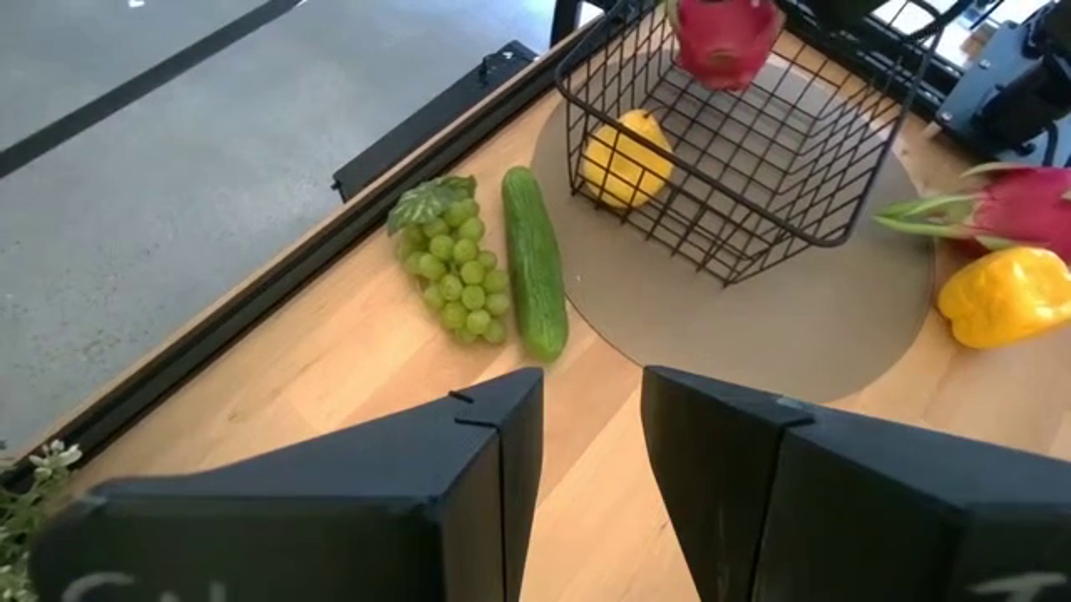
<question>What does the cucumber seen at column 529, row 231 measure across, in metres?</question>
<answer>About 0.040m.</answer>
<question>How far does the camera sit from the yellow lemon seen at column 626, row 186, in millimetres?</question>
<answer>About 454mm.</answer>
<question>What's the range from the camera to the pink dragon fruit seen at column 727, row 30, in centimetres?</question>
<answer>About 40.5cm.</answer>
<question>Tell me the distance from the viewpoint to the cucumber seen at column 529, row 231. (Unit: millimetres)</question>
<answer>About 427mm.</answer>
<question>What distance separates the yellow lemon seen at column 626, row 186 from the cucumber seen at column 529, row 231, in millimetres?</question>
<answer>About 94mm.</answer>
